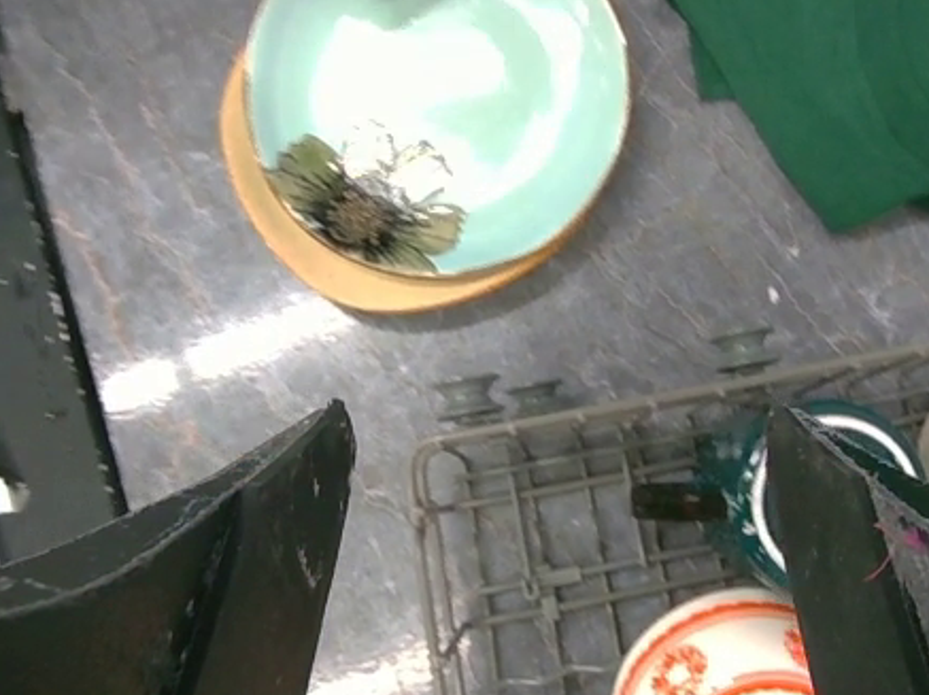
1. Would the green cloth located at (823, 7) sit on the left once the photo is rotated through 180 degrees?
yes
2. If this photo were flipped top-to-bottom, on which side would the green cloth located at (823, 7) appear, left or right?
right
